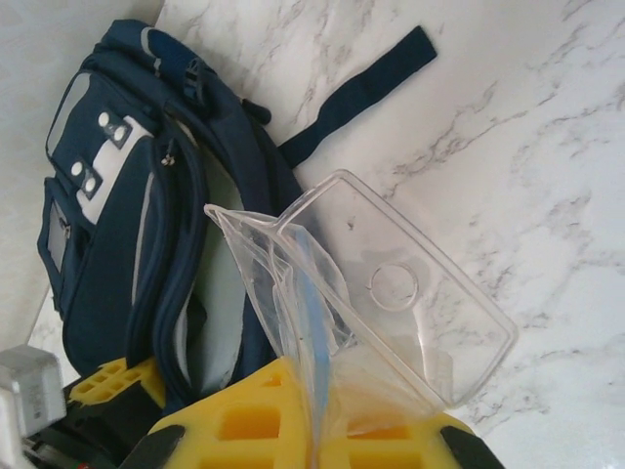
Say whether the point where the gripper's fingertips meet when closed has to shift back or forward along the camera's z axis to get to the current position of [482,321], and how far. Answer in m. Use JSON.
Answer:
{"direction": "forward", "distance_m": 0.135}

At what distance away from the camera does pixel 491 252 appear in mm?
228

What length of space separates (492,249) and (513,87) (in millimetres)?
94

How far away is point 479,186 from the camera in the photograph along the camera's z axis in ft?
0.75

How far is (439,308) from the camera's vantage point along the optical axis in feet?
0.78

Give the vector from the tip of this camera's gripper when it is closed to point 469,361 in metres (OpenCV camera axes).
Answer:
(0.094, 0.042, 0.140)

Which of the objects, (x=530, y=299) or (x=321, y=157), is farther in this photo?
(x=321, y=157)

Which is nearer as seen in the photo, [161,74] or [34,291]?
[161,74]

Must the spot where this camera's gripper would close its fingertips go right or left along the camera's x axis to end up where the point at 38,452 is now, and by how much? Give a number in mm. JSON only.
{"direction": "left", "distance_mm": 145}

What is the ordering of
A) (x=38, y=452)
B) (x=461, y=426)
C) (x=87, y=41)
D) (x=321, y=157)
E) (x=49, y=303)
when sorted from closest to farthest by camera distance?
(x=461, y=426)
(x=38, y=452)
(x=321, y=157)
(x=87, y=41)
(x=49, y=303)

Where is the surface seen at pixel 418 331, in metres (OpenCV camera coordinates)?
(0.066, 0.062, 0.242)

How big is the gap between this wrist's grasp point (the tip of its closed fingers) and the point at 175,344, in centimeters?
21.6

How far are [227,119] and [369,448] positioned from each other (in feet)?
0.78

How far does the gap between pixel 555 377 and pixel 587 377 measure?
1.5cm

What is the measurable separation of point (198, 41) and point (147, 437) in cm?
40.2

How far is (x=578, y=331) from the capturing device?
204 millimetres

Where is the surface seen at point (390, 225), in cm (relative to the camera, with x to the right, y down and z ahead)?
(5.0, -0.6, 25.4)

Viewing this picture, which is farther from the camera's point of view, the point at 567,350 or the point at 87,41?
the point at 87,41

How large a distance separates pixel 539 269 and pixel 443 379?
0.291 feet

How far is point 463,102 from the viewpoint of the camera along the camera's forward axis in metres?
0.23

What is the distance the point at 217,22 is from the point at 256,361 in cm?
31.4

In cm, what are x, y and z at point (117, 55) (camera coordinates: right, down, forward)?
(-17.1, -15.5, 32.8)

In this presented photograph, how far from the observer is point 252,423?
7.1 cm

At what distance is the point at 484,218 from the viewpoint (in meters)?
0.23

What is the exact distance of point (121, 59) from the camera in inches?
12.66

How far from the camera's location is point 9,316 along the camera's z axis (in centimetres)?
71.2

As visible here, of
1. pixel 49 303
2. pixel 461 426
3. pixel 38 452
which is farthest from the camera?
pixel 49 303
